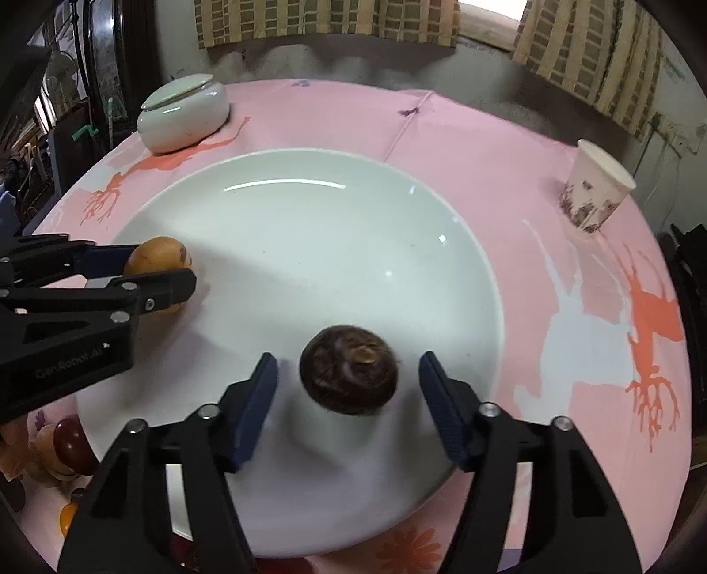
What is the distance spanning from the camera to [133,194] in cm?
22.1

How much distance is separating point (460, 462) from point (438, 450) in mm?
32

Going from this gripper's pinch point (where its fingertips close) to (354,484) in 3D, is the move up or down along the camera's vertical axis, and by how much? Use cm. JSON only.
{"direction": "down", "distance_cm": 4.8}

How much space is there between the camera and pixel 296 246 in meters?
0.176

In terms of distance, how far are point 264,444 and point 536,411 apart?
150 mm

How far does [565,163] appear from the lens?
0.270m

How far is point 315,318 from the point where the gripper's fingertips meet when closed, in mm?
34

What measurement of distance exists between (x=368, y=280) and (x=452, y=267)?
0.167ft

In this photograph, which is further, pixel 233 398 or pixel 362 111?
pixel 362 111

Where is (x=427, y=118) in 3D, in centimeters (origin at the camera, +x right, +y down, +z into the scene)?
(9.9, -21.7, 28.8)

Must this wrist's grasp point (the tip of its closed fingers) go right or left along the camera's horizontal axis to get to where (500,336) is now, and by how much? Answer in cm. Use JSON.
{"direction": "right", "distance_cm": 6.9}

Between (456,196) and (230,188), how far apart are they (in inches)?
7.44

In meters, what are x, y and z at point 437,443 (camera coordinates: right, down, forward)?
(0.036, 0.065, 0.096)

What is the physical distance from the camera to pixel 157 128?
235 mm

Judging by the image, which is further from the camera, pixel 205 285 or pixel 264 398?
pixel 205 285

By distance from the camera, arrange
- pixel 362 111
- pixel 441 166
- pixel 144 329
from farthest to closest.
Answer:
pixel 362 111
pixel 441 166
pixel 144 329

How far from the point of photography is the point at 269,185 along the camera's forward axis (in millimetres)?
199

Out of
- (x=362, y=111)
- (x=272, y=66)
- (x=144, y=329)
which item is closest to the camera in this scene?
(x=144, y=329)

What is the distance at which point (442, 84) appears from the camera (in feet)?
2.073

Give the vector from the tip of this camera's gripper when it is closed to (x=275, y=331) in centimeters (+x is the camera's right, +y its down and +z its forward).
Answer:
(-4.1, -1.3, 1.4)

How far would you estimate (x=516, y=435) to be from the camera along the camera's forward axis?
2.37 inches

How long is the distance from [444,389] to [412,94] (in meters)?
0.445

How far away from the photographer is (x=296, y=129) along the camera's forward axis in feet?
0.879

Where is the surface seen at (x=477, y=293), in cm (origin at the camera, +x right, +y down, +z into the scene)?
(6.8, 0.3, 13.3)

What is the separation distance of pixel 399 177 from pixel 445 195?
0.054 meters

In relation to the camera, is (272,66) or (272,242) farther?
(272,66)

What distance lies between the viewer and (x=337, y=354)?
0.112 m
